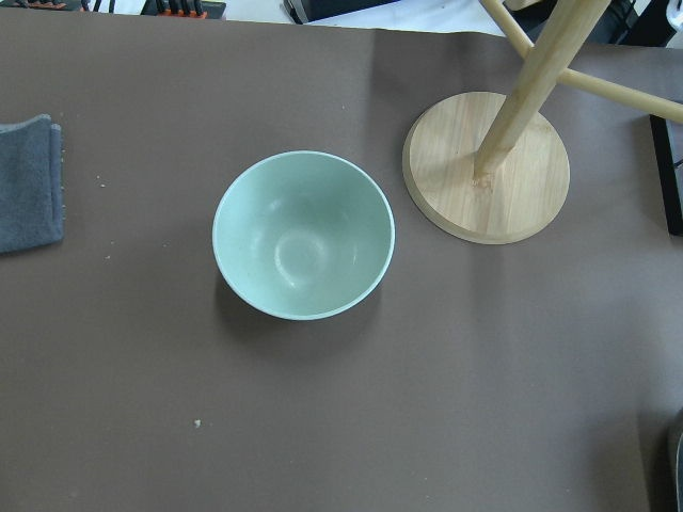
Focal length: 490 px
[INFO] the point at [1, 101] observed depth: 45.6cm
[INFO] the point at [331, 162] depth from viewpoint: 38.4cm
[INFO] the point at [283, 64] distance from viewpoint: 47.8cm
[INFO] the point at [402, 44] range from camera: 49.0cm
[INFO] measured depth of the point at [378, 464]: 36.5cm
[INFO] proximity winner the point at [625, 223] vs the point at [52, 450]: the point at [52, 450]
